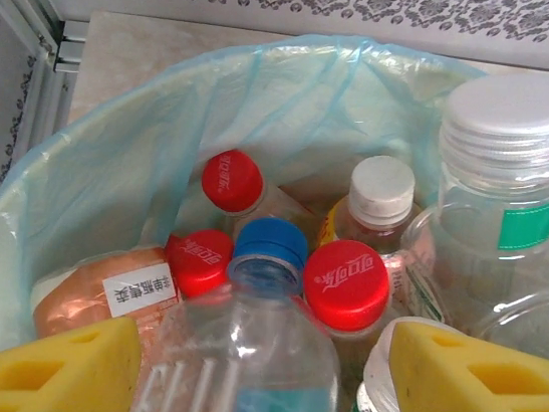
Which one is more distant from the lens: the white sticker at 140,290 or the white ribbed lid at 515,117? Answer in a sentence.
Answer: That's the white sticker.
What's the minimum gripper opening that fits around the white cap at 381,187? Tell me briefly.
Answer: Around 29 mm across.
